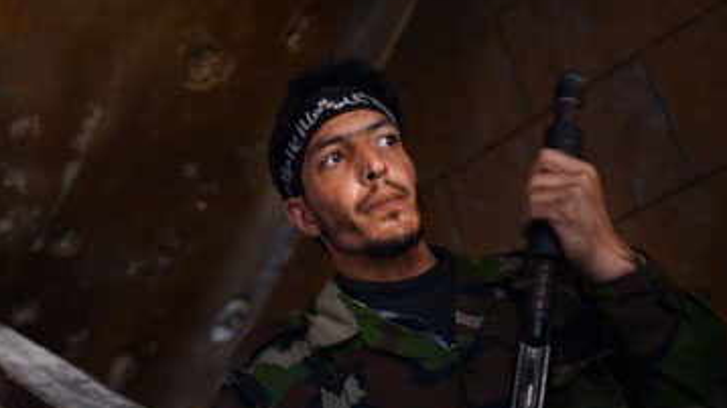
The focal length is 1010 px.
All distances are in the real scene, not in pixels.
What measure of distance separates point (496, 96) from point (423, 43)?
400mm

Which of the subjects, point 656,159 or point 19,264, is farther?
point 19,264

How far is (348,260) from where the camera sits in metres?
1.41

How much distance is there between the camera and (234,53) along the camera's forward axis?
10.4ft

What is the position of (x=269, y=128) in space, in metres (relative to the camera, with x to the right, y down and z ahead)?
(-0.32, -0.25, 3.39)

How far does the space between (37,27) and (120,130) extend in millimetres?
447

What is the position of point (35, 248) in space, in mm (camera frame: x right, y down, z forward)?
(-1018, 137, 3049)

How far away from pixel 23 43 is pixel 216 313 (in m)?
1.25

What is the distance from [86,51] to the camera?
286 cm

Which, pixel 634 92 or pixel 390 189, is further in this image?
pixel 634 92

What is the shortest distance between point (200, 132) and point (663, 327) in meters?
2.29

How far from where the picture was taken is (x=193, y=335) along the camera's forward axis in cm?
357

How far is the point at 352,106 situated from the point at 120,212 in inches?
72.4

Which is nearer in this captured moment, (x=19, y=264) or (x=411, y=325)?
(x=411, y=325)

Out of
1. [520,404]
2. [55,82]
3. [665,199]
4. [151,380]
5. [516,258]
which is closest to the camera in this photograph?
[520,404]

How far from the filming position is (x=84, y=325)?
3.30 metres

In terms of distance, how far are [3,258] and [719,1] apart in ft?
6.76

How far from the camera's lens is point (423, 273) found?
138cm

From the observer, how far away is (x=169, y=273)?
3409 millimetres

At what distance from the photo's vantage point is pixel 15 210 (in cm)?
294

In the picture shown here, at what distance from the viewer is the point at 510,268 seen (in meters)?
1.36

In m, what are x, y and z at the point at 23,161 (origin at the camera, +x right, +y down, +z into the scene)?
(-1.00, -0.13, 2.90)

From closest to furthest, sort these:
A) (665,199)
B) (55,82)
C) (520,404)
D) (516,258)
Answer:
1. (520,404)
2. (516,258)
3. (665,199)
4. (55,82)
